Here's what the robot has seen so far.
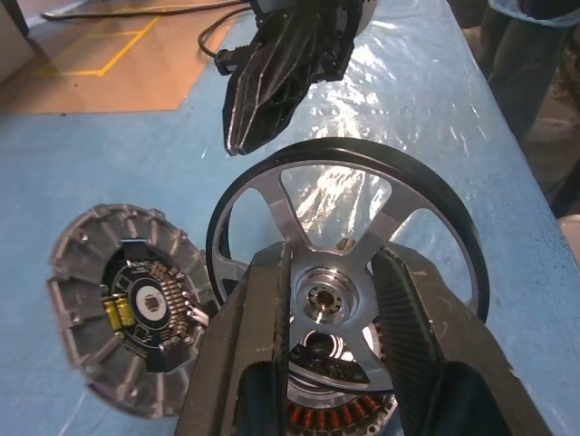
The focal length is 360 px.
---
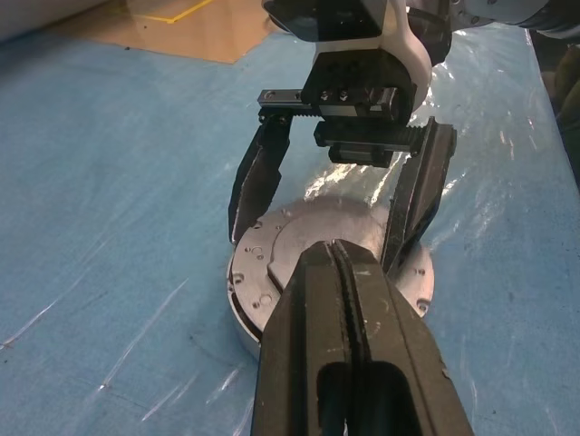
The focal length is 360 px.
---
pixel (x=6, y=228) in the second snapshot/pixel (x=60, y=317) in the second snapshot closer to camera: pixel (x=60, y=317) in the second snapshot
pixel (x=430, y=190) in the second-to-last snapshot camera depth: 0.091 m
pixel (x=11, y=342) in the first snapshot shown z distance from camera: 0.237 m
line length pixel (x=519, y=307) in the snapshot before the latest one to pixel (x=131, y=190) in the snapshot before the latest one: 0.315 m
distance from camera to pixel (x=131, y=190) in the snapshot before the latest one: 0.326 m
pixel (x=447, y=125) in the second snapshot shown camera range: 0.162 m
